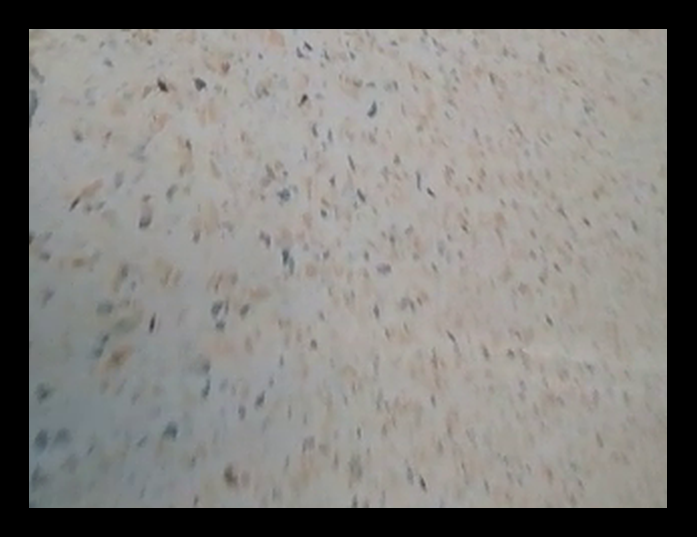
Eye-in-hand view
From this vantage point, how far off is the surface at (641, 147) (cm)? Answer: Approx. 32.6 centimetres
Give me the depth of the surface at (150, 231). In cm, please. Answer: Approx. 15.5 centimetres
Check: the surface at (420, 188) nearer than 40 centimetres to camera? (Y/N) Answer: Y
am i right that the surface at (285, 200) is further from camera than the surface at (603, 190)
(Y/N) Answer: N
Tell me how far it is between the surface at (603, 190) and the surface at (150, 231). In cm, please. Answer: Approx. 19.8 centimetres
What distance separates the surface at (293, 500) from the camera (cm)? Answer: Approx. 18.4 centimetres
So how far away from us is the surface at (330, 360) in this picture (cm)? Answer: Approx. 19.1 centimetres
